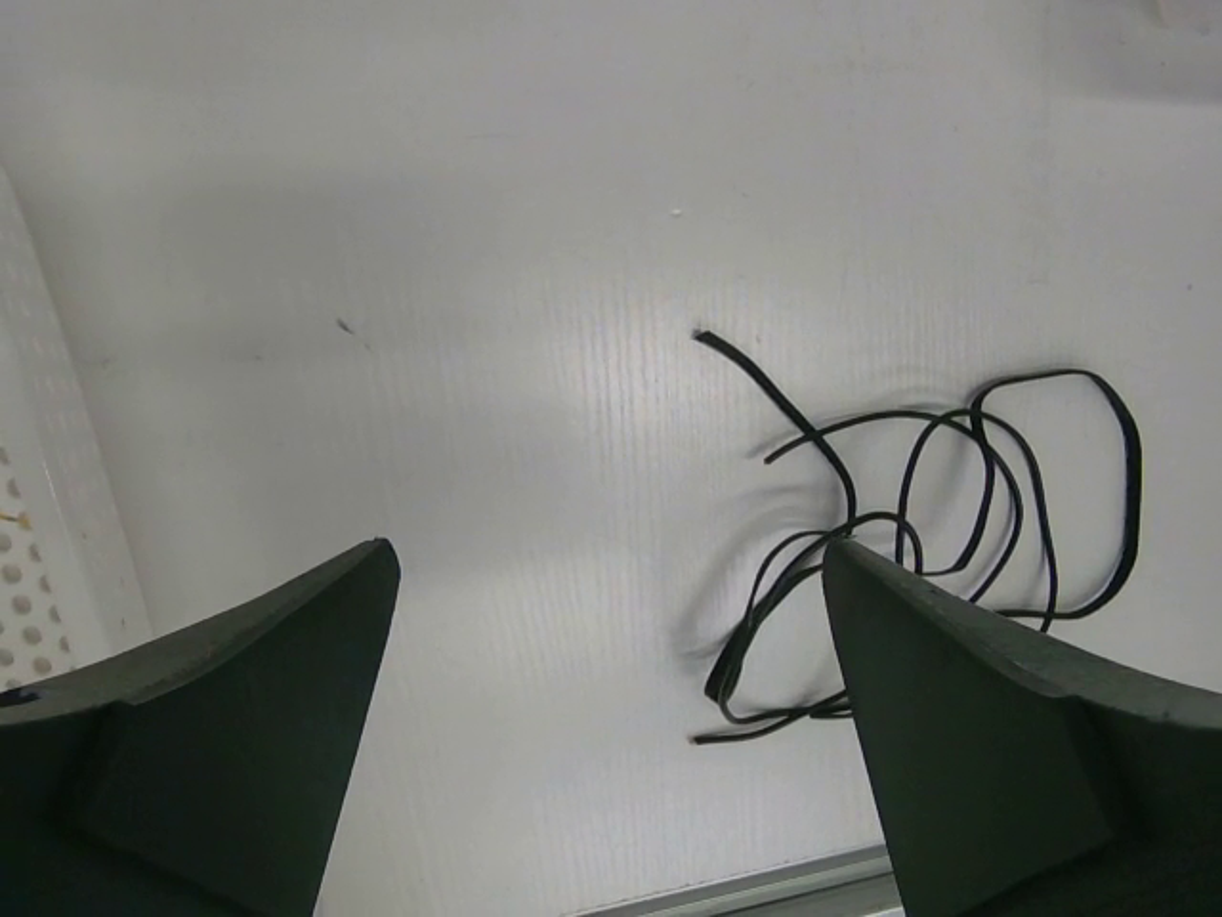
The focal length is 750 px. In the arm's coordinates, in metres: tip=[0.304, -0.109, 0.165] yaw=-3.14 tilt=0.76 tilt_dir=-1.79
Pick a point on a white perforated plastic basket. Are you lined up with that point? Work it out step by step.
White perforated plastic basket: at (69, 593)
Spot straight below the gripper: (536, 455)
Error right in the picture ≈ -0.168 m
Error up in the picture ≈ -0.043 m
Picture right, in the arm's axes = (cos(yaw), sin(yaw)) = (cos(-3.14), sin(-3.14)) = (-1.000, -0.002)
Picture up, in the arm's axes = (-sin(yaw), cos(yaw)) = (0.002, -1.000)
Move = error right * picture right + error up * picture up = -0.168 * (-1.000, -0.002) + (-0.043) * (0.002, -1.000) = (0.168, 0.043) m
New position = tip + move = (0.304, -0.109) + (0.168, 0.043) = (0.472, -0.066) m
Length of the move = sqrt(0.168^2 + 0.043^2) = 0.173 m
Lined up (within 0.02 m)? 0.173 >= 0.02, so no
